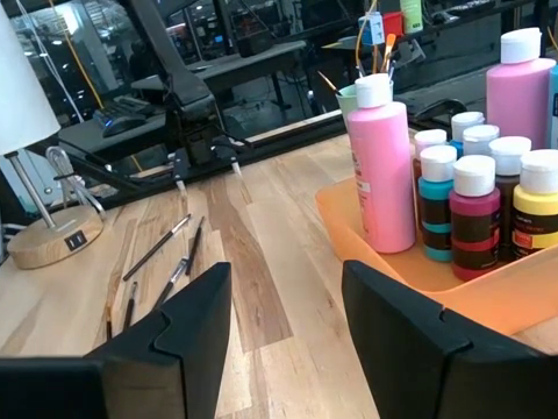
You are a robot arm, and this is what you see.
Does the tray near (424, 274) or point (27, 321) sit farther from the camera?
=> Point (27, 321).
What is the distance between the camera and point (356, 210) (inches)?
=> ~15.2 inches.
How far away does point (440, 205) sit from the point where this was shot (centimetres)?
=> ~31.7 centimetres.
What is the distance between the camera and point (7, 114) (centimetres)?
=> ~46.8 centimetres.
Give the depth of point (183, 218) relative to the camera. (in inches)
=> ~22.2 inches.
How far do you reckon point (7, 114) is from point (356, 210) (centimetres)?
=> ~45.8 centimetres.
